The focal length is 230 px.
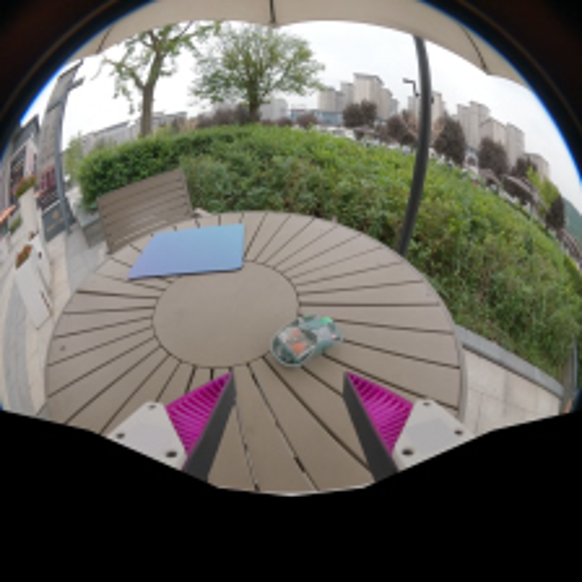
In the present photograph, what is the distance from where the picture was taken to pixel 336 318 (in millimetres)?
343

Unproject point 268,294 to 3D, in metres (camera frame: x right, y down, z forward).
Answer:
(-0.038, 0.008, 0.379)

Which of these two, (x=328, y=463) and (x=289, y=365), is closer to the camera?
(x=328, y=463)

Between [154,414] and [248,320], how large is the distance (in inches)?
9.79

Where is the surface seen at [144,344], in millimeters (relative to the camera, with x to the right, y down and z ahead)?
(-220, 81, 281)

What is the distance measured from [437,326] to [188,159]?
3.046 metres

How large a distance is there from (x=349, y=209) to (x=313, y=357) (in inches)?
61.92

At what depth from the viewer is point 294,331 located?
28.7cm

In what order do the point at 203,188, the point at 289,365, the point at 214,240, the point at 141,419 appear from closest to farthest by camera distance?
the point at 141,419 → the point at 289,365 → the point at 214,240 → the point at 203,188

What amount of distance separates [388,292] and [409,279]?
81mm

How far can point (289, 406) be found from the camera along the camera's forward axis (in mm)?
235

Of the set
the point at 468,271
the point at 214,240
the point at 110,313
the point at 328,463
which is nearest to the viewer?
the point at 328,463

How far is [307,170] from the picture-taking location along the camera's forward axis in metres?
1.801

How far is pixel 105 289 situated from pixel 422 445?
54.4cm

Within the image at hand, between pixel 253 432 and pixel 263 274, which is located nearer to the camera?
pixel 253 432

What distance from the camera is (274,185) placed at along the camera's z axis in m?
2.000

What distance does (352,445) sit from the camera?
19.6 cm

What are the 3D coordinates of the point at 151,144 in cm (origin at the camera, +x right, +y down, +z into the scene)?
(-202.8, -212.4, 228.5)

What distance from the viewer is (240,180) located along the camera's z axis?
2.184 meters

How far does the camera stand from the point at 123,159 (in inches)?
80.77

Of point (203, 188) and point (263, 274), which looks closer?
point (263, 274)

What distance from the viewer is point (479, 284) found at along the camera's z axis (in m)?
1.256

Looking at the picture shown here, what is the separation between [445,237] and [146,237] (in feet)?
5.556
